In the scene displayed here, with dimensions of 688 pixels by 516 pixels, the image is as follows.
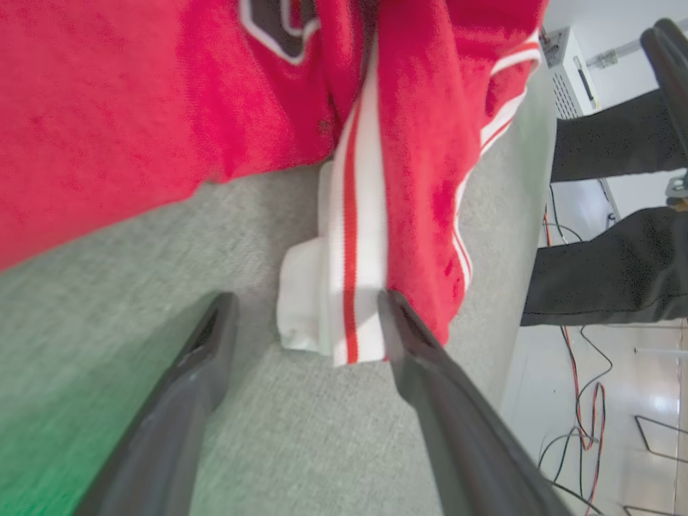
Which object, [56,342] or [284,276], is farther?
[284,276]

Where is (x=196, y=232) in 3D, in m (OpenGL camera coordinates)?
(-0.048, 0.008, -0.110)

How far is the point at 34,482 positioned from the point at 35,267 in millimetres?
53

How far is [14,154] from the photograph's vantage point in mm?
76

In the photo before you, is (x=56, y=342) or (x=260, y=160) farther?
(x=260, y=160)

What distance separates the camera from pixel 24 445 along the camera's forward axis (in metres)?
0.08

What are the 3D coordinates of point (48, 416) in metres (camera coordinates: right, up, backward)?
(-0.074, -0.040, -0.081)

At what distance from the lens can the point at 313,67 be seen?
12.4cm

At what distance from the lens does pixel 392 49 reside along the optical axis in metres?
0.12

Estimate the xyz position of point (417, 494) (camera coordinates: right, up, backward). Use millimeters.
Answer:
(36, -118, -181)

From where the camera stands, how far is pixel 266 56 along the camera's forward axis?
0.12 meters

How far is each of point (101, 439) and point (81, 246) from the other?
5.2cm

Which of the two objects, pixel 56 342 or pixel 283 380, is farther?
pixel 283 380

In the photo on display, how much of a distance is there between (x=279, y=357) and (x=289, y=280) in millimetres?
29

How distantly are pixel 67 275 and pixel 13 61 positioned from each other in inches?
2.18

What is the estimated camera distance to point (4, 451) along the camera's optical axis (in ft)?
0.24

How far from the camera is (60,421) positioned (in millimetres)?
82

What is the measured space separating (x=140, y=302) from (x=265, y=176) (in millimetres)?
60

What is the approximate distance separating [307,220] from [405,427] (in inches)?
4.55

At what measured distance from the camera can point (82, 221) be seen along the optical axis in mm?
86

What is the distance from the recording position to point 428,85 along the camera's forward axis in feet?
0.38
